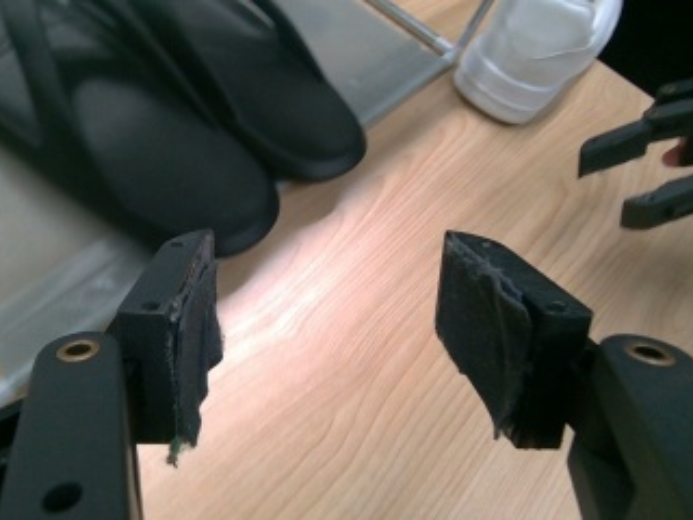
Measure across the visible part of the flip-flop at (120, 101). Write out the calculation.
True size ~ 10.6 cm
Edges: (53, 181), (162, 52)
Apparent size = sqrt((162 - 53)**2 + (181 - 52)**2) = 169 px
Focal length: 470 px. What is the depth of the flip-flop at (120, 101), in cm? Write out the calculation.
Depth = focal length * true size / apparent size = 470 * 10.6 / 169 = 29.5 cm
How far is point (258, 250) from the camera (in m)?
0.301
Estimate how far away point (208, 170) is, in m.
0.278
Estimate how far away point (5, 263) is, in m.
0.260
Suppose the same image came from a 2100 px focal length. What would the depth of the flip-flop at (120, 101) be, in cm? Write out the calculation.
Depth = focal length * true size / apparent size = 2100 * 10.6 / 169 = 131.7 cm
